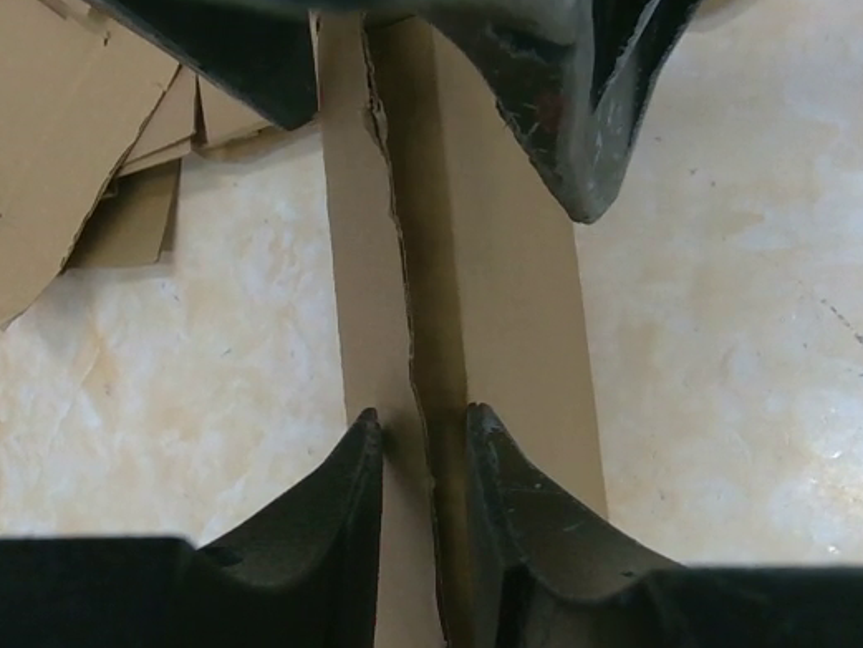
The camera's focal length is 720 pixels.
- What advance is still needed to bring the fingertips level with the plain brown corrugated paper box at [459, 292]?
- 0.018m.
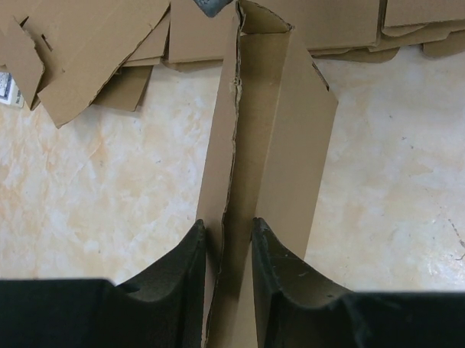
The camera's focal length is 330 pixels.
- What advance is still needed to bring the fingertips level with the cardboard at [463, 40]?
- 0.129m.
